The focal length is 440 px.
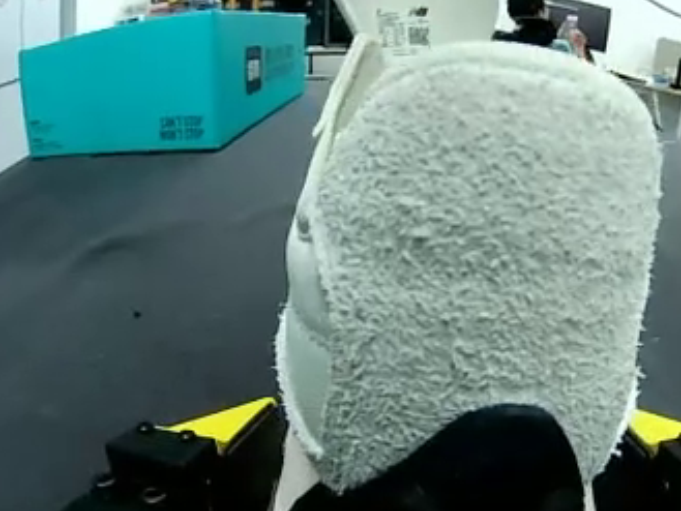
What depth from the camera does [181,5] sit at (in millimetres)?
2847

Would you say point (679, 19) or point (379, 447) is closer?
point (379, 447)

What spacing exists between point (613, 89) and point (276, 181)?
1.023 feet

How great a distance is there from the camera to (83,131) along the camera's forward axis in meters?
0.432

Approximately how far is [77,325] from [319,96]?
0.598 meters

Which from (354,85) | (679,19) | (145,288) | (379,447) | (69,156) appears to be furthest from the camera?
(679,19)

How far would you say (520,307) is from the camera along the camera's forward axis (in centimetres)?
5.5

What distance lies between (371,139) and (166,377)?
0.473 feet

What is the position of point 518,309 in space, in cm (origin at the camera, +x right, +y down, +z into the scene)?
(2.3, 0.7, 5.5)

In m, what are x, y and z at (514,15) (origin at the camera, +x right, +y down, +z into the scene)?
(0.782, -1.167, 1.755)

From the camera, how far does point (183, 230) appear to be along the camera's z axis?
273mm

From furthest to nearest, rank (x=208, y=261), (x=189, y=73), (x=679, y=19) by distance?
(x=679, y=19) > (x=189, y=73) > (x=208, y=261)

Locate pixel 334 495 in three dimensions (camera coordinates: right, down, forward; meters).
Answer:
(-0.003, 0.041, 0.067)

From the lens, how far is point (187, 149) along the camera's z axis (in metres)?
0.425

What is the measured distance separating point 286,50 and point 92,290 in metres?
0.496

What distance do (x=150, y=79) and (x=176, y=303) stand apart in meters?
0.296

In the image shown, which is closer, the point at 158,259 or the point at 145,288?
the point at 145,288

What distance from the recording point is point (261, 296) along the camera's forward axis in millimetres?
208

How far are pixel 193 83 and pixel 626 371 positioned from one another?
42.7 centimetres

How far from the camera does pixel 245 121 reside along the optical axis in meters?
0.482

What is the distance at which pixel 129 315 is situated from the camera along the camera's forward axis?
0.196 meters

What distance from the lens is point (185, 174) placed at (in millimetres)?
367

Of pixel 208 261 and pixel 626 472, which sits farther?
pixel 208 261
